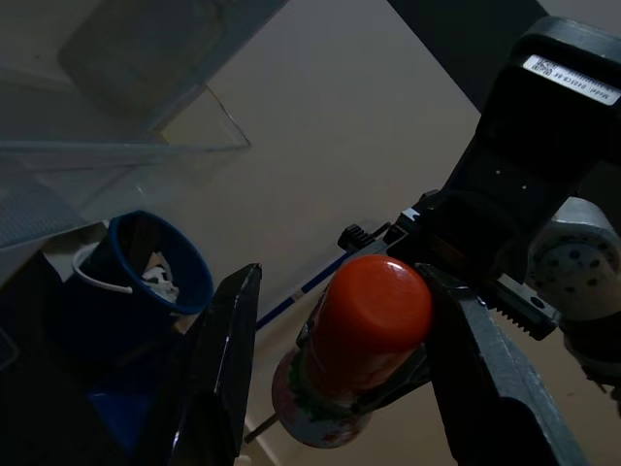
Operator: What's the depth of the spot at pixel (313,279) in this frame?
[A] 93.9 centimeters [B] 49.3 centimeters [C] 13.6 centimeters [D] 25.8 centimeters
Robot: [A] 93.9 centimeters
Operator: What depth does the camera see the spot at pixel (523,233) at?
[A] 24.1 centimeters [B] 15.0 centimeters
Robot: [B] 15.0 centimeters
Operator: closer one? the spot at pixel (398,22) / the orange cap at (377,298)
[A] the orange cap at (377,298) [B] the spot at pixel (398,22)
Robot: [A] the orange cap at (377,298)
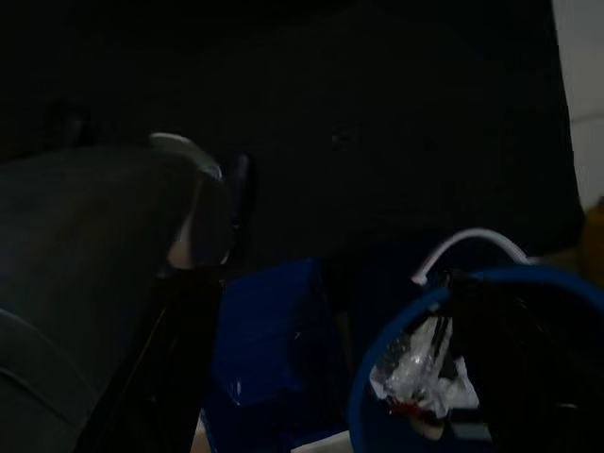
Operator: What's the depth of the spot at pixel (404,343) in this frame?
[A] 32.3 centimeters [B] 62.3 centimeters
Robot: [A] 32.3 centimeters
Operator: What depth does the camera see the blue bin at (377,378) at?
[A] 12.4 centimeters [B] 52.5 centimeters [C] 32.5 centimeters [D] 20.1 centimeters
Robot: [C] 32.5 centimeters
